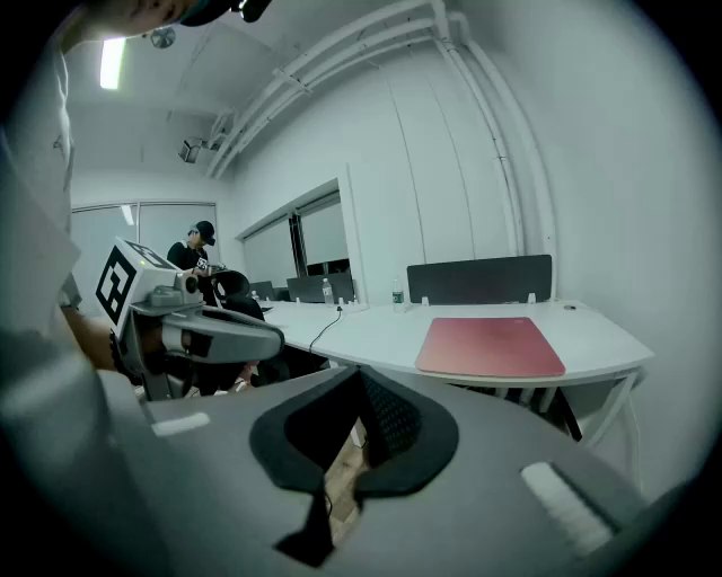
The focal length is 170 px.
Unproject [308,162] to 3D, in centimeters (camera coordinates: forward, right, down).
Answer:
(134.0, -49.3, -112.5)

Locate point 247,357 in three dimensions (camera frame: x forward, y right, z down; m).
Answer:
(0.121, -0.096, 0.061)

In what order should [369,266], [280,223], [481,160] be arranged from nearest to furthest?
[481,160] < [369,266] < [280,223]

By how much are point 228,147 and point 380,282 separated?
2.574m

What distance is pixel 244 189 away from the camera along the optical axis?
1.988 metres

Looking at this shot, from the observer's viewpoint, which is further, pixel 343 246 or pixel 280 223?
pixel 280 223

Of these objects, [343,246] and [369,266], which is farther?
[343,246]

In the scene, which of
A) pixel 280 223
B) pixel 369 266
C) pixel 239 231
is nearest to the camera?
pixel 369 266

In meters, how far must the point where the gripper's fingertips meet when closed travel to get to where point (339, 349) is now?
0.592

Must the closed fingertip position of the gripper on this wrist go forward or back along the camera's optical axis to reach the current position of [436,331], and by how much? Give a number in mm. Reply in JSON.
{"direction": "forward", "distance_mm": 557}

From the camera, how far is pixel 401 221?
1074 millimetres

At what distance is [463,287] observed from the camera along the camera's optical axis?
0.863 m

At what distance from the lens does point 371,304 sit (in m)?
1.204

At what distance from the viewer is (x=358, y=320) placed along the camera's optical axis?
946 mm

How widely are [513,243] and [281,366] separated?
4.801 feet

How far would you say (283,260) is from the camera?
6.438 ft

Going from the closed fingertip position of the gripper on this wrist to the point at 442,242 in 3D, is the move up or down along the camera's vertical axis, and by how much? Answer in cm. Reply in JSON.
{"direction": "up", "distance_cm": 31.1}

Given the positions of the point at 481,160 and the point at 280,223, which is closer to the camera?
the point at 481,160

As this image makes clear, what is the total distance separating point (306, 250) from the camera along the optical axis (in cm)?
178.1

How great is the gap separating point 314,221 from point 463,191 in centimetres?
135.1

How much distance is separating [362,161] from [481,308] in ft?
4.094

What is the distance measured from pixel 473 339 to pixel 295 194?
1788 mm

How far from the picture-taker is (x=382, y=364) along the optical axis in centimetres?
53.1

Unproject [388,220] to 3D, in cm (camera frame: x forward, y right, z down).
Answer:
(111.2, 18.0, -43.9)

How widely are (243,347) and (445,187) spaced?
1170 mm

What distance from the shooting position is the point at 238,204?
212.3 centimetres

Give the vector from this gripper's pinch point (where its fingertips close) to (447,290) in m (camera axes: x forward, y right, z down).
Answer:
(0.806, 0.492, -0.021)
